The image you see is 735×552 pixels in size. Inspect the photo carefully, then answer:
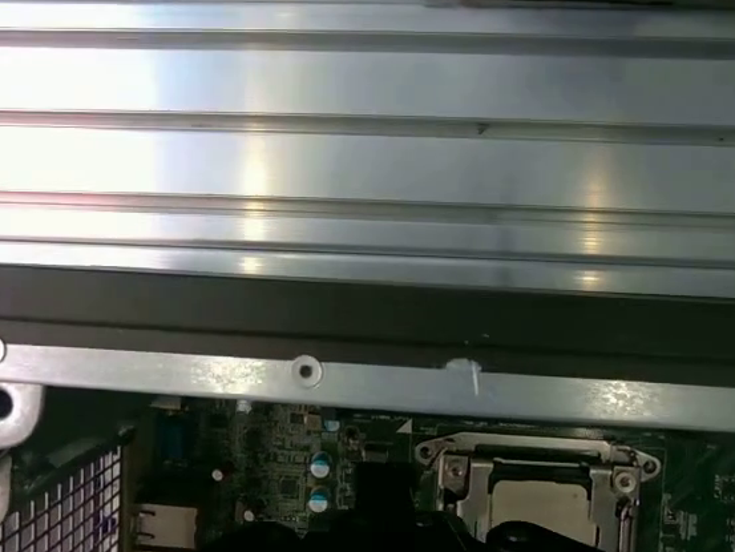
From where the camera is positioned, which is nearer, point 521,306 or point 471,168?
point 521,306

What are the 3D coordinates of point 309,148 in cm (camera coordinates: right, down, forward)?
(-2.7, -6.0, 24.7)

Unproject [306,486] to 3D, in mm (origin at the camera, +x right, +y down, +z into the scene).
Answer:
(-27, 93, 230)

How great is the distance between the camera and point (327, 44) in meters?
0.245

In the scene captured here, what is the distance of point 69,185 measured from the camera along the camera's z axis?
24.7 centimetres

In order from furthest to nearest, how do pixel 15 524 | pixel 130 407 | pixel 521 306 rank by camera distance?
pixel 130 407, pixel 15 524, pixel 521 306

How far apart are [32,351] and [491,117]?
8.51 inches

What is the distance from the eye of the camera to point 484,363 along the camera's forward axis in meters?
0.078

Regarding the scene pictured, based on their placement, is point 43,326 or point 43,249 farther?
point 43,249

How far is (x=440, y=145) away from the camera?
0.249 m

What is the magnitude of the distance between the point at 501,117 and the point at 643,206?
8.0 cm

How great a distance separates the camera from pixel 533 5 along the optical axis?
9.80 inches

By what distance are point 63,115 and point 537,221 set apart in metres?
0.233

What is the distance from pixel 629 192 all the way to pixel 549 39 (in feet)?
0.264

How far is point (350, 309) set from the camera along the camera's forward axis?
7.8cm

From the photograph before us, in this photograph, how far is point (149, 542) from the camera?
0.664ft

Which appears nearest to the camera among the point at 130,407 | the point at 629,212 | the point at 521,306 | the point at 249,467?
the point at 521,306

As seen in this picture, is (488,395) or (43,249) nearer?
(488,395)

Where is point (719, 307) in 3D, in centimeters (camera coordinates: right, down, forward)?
(5.1, 0.5, 7.7)

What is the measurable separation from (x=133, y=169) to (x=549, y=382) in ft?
0.746

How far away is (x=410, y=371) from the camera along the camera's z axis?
0.257ft

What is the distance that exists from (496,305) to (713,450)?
0.684 feet

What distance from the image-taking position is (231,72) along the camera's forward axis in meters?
0.245
